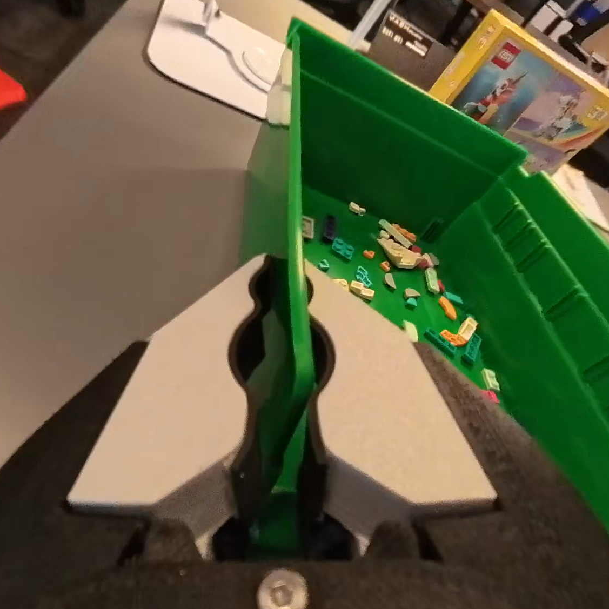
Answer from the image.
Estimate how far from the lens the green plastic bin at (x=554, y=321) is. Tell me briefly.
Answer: The range from the camera to the green plastic bin at (x=554, y=321) is 28.1 cm.
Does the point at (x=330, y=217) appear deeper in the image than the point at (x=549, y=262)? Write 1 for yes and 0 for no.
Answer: 1
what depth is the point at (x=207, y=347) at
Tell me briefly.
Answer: The estimated depth of the point at (x=207, y=347) from the camera is 9.3 cm.
